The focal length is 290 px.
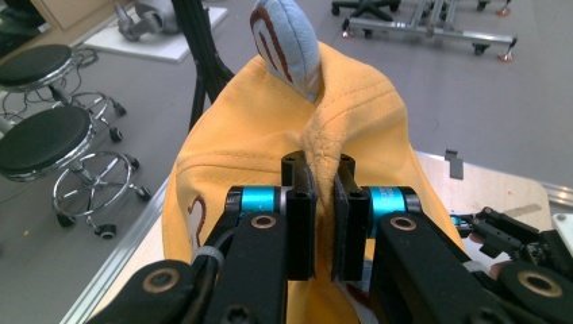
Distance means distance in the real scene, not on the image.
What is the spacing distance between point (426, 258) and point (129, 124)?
178.8cm

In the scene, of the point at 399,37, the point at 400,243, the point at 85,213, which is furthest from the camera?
the point at 399,37

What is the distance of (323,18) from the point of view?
2.074m

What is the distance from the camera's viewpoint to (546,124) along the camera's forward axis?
1306mm

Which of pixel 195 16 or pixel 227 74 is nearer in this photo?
pixel 195 16

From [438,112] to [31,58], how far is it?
73.80 inches

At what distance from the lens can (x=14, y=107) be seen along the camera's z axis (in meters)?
1.848

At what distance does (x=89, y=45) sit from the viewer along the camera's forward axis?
2155 millimetres

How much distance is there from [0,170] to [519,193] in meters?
1.350

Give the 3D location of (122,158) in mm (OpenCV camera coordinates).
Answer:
(-717, -14, 1274)

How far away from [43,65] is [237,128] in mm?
1515

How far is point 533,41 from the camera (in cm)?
167.5

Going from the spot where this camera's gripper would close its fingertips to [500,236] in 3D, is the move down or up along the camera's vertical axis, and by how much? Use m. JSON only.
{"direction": "down", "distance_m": 0.074}

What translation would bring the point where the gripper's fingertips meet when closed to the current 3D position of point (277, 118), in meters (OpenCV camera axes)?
(-0.015, -0.033, 0.055)

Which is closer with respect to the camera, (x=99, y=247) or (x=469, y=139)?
(x=99, y=247)

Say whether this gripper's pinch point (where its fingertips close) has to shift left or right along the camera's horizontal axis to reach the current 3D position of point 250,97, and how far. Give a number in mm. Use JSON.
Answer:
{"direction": "left", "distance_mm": 31}

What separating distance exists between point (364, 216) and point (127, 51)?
2374 mm

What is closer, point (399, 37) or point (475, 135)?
point (475, 135)

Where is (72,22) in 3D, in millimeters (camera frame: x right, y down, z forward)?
(-1641, -1071, 2227)

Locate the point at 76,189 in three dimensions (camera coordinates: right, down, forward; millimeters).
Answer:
(-903, 119, 1250)

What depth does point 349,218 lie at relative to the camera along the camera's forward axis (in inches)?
3.15

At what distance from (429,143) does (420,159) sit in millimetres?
868

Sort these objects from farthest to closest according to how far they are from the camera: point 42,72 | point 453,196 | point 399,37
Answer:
1. point 399,37
2. point 42,72
3. point 453,196

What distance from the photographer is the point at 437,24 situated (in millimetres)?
1716

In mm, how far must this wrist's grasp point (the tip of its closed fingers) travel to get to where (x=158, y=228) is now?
460

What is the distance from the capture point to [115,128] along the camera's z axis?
59.43 inches

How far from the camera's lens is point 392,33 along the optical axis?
1.871m
